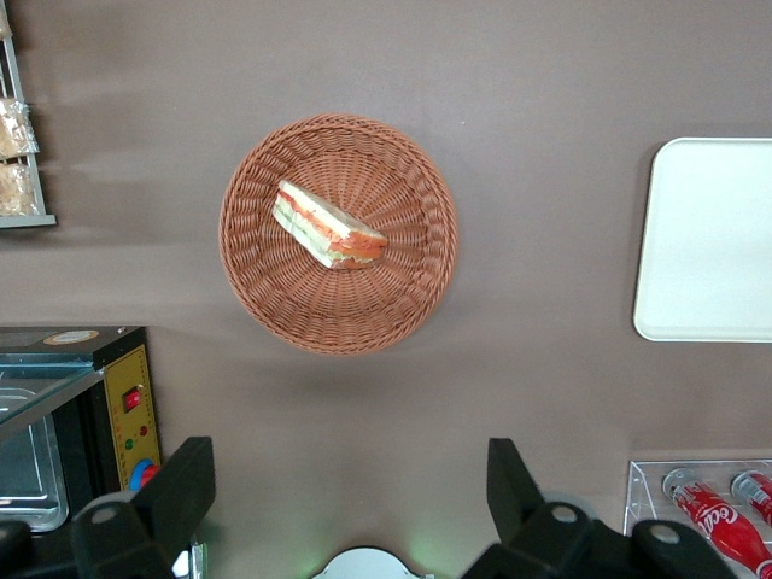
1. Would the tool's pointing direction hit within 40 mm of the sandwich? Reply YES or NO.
NO
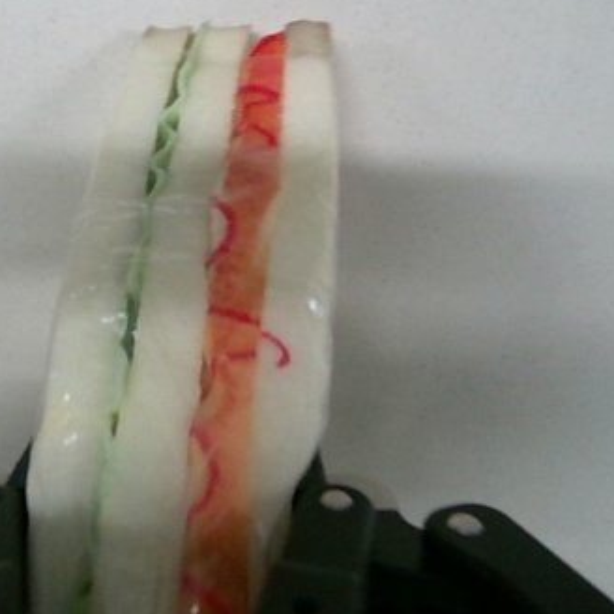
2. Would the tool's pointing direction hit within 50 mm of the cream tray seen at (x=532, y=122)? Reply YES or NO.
NO
